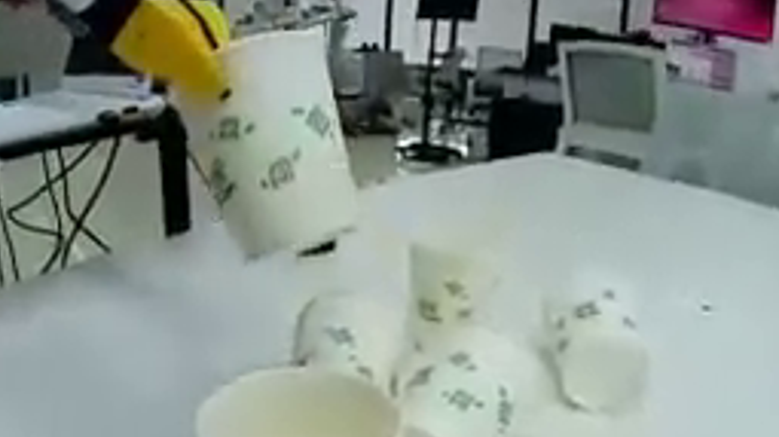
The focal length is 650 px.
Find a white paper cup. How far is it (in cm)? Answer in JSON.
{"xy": [346, 334], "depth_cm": 34.4}
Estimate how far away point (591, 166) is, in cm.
119.0
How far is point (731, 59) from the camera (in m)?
2.800
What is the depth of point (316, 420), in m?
0.250
